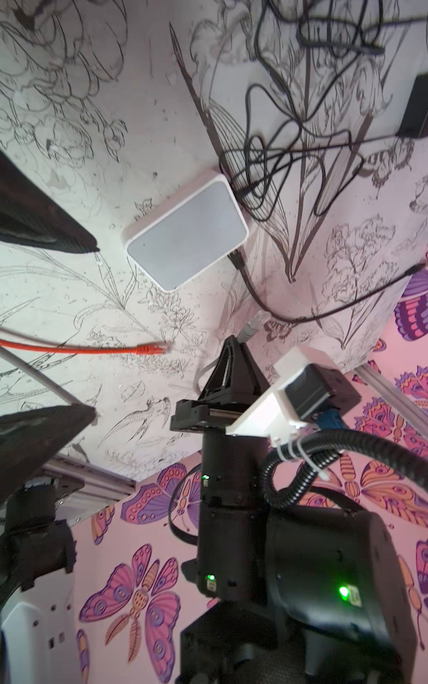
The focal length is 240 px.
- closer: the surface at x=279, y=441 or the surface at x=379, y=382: surface at x=279, y=441
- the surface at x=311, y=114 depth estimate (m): 0.216
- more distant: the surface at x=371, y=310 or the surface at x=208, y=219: surface at x=371, y=310
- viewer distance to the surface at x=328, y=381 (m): 0.150
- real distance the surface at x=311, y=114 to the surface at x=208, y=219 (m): 0.127
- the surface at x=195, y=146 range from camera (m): 0.197
